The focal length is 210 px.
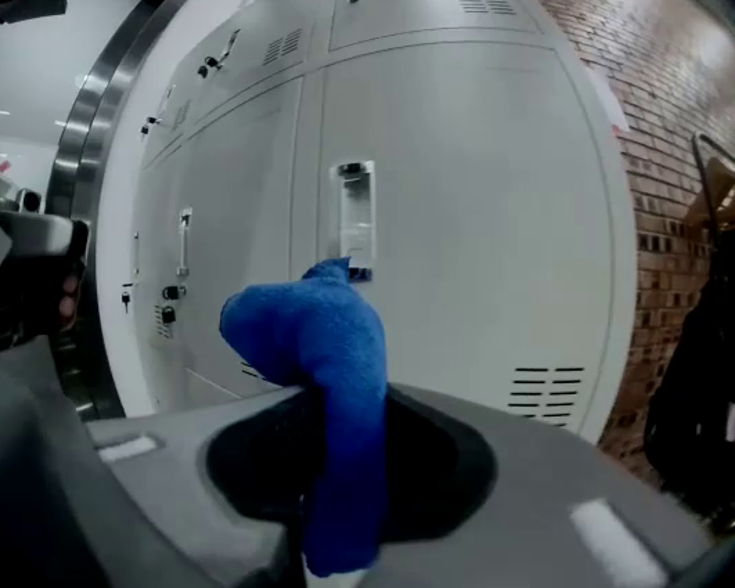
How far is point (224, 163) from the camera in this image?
0.22 metres

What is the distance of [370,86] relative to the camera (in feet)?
0.51

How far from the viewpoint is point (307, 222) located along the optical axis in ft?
0.62

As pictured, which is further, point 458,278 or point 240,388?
point 240,388

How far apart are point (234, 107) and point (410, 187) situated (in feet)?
1.00

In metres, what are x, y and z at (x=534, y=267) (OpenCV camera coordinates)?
(0.130, -0.019, 0.138)

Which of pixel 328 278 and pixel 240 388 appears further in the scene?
pixel 240 388

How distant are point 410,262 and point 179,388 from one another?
1.634ft

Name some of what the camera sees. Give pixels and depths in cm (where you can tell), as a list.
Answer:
- clothes rack [727,370]
- cloth [325,383]: 8.9 cm
- door [478,246]: 15.0 cm
- brick wall [656,93]

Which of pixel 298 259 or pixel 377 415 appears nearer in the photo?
pixel 377 415

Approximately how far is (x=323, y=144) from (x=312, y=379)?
0.682ft

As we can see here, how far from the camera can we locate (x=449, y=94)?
0.445 ft

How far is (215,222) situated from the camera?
23.1cm

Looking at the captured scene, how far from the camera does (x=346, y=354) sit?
9.1cm

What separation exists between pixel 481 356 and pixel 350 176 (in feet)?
0.63

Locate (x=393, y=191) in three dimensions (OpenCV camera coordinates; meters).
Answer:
(0.023, -0.086, 0.164)

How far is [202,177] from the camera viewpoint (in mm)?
234

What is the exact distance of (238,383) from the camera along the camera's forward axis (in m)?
0.25
